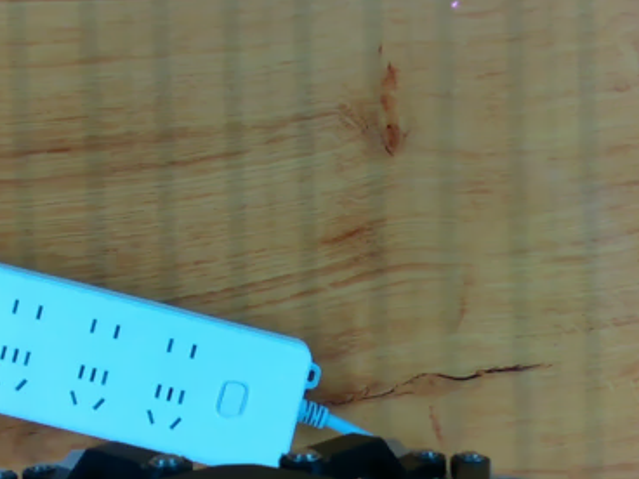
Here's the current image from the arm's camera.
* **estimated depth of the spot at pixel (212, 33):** 44 centimetres
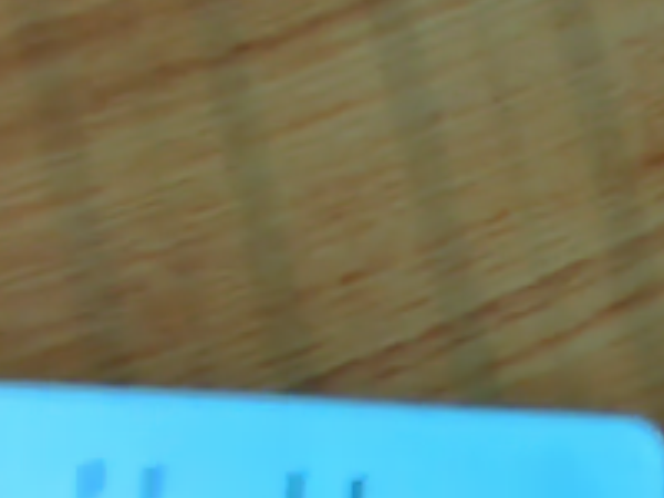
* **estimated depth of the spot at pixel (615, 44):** 37 centimetres
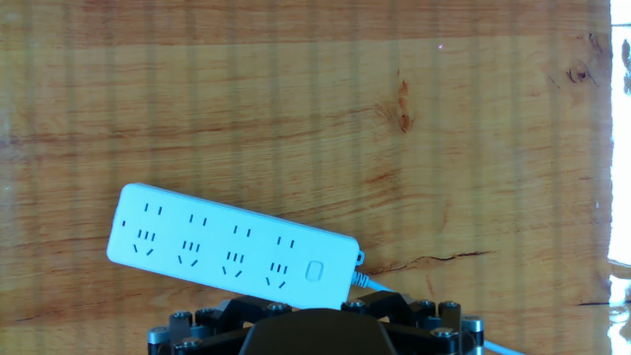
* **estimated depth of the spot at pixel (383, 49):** 44 centimetres
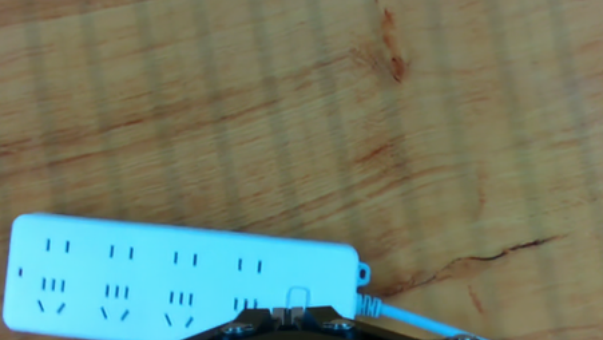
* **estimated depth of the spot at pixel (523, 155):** 41 centimetres
